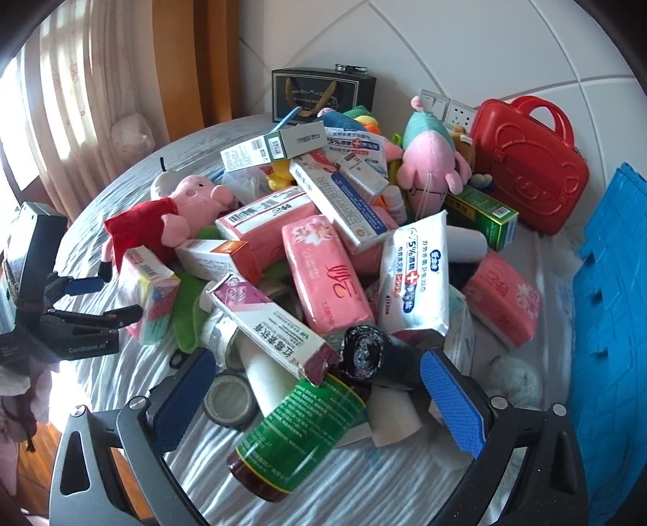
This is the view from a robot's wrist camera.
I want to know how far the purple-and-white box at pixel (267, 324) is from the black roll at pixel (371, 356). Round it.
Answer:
7cm
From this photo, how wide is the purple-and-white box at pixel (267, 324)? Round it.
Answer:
3cm
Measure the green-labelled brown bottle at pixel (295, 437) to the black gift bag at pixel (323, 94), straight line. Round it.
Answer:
68cm
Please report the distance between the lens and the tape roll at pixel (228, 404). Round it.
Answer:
21cm
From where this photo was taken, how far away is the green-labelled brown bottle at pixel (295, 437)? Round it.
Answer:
13cm
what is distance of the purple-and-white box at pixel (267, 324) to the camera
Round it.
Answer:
17cm
